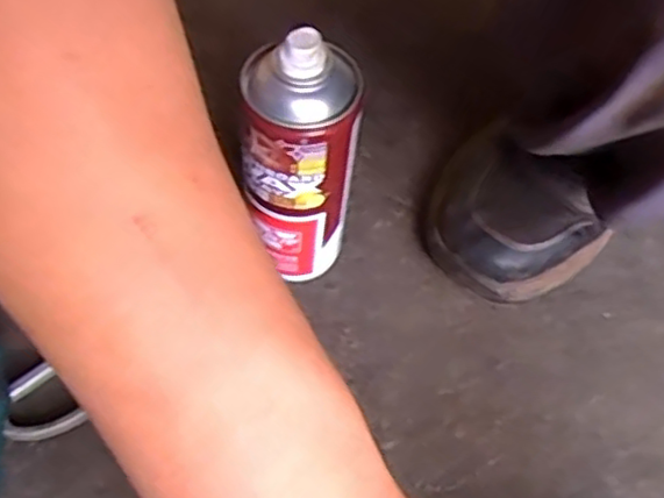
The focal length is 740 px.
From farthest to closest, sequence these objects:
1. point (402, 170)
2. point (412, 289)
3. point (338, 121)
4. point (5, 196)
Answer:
point (402, 170) > point (412, 289) > point (338, 121) > point (5, 196)

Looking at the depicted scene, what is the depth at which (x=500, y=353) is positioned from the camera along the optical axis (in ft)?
1.57

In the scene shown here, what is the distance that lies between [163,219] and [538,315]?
352 mm

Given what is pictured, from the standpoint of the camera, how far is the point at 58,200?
0.616 ft

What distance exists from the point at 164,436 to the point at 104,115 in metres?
0.09

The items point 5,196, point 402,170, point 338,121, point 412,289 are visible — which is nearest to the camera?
point 5,196

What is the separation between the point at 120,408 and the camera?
0.633 ft

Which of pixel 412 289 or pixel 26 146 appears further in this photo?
pixel 412 289

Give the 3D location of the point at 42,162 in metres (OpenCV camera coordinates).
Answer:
(-0.074, -0.022, 0.188)

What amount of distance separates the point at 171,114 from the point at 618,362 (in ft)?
1.23

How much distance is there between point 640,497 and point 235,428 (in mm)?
332

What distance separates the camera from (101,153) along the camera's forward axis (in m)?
0.19

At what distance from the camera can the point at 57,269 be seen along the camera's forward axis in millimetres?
187

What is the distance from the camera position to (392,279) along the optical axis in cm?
49.9

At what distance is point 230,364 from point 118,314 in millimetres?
32

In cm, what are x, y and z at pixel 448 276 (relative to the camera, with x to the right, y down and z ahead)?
(7.6, 1.8, 49.2)

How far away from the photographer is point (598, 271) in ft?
1.71

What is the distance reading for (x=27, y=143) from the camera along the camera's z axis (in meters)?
0.19

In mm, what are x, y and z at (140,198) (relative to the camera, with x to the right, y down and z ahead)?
(-51, -13, 195)

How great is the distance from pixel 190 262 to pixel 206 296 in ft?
0.03

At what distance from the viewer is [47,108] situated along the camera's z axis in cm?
18.9

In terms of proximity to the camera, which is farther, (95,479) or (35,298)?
(95,479)
